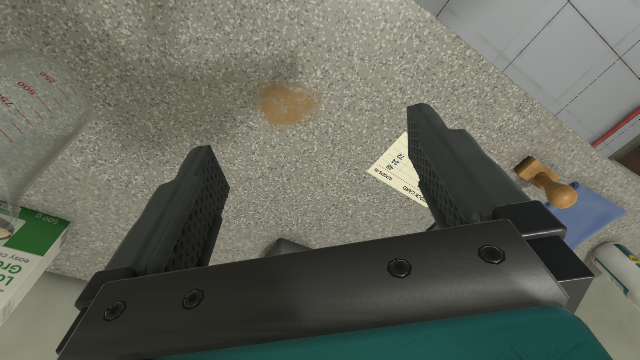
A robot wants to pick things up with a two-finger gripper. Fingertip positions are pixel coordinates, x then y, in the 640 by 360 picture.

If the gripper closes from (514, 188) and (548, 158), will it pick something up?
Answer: No

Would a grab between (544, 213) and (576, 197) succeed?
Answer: No

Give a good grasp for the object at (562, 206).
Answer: [[536, 202], [572, 175]]

